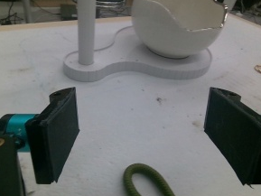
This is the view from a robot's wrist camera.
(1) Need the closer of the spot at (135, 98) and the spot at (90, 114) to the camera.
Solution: The spot at (90, 114)
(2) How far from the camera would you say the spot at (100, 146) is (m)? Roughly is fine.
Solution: 0.17m
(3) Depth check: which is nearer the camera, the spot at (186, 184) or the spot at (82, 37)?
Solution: The spot at (186, 184)
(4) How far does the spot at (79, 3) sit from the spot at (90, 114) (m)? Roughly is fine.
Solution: 0.12m
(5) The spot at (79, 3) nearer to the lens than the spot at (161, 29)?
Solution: Yes
